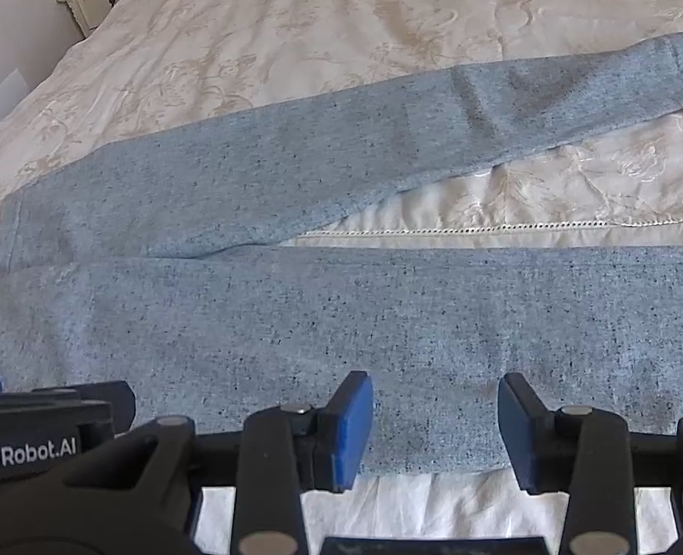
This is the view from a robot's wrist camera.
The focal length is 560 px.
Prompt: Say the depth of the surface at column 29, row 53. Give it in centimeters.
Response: Approximately 173.2 centimeters.

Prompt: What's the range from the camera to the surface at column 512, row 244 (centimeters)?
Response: Approximately 44.5 centimeters.

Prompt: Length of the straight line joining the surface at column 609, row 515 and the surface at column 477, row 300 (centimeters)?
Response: Approximately 36.4 centimeters.

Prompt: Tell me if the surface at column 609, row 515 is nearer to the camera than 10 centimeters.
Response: Yep.

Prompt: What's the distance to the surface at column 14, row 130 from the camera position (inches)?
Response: Approximately 32.7 inches.

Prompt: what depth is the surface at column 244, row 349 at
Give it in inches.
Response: Approximately 17.3 inches.

